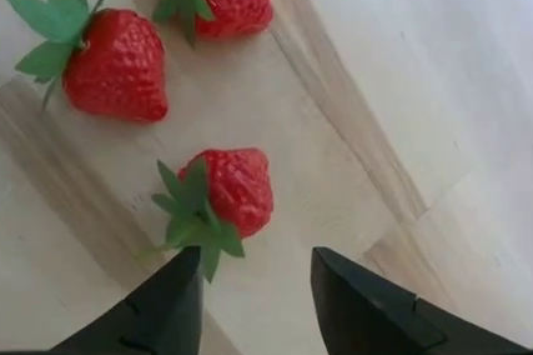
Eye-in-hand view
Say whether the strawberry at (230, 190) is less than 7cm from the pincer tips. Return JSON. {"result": true}
